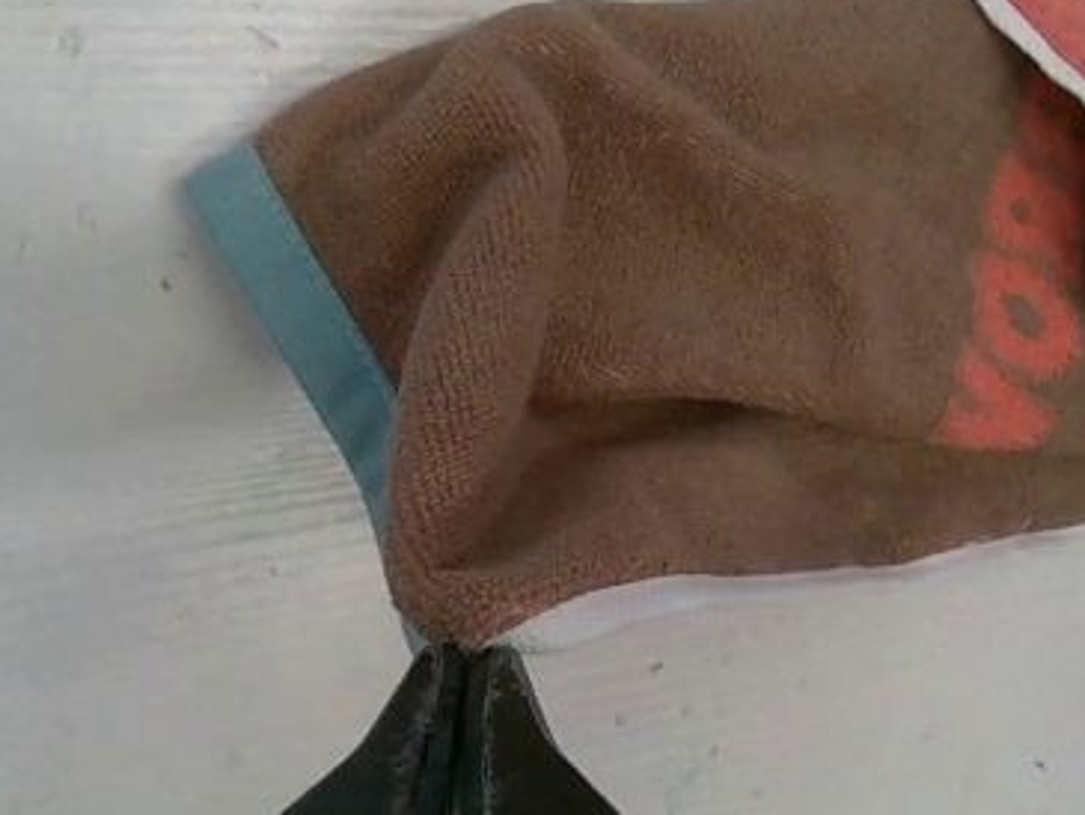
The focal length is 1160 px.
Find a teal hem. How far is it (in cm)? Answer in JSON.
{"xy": [233, 191], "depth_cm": 21.3}
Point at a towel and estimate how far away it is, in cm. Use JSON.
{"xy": [854, 272], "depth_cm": 25.1}
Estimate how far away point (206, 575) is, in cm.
23.7
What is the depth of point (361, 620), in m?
0.25
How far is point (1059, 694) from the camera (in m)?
0.34
